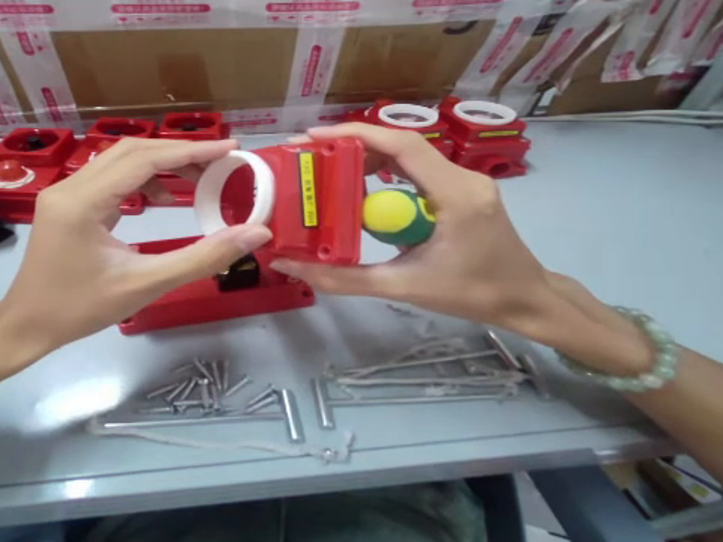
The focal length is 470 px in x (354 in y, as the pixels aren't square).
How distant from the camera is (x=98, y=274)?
0.566 feet

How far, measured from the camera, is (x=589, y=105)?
623 mm

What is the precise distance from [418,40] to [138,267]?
41.4 centimetres

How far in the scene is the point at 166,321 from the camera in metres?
0.308

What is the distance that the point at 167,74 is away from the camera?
1.292 ft

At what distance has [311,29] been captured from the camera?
1.235 ft

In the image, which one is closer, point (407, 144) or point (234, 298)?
point (407, 144)

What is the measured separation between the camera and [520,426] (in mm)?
314

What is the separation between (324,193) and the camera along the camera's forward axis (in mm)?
194

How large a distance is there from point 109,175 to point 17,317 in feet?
0.269

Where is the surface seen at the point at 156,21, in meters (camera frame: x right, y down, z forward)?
(-0.162, -0.271, 0.323)

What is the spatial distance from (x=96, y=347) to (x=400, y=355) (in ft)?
0.599

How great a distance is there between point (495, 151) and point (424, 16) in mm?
178

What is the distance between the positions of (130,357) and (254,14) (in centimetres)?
36.1

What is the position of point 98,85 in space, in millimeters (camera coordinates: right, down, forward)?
(-250, -230, 384)

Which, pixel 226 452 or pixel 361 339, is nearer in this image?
pixel 226 452

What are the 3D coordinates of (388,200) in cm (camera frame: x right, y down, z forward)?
(1.1, -3.6, 19.6)

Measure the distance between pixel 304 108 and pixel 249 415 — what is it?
0.390m

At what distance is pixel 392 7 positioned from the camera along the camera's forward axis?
38.2 cm

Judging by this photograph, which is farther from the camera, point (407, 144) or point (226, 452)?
point (226, 452)

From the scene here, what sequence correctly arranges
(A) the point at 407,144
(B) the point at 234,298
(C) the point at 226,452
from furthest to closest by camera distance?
(B) the point at 234,298
(C) the point at 226,452
(A) the point at 407,144

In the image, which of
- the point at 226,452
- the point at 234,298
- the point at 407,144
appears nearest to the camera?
the point at 407,144

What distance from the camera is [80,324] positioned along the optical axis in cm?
17.9
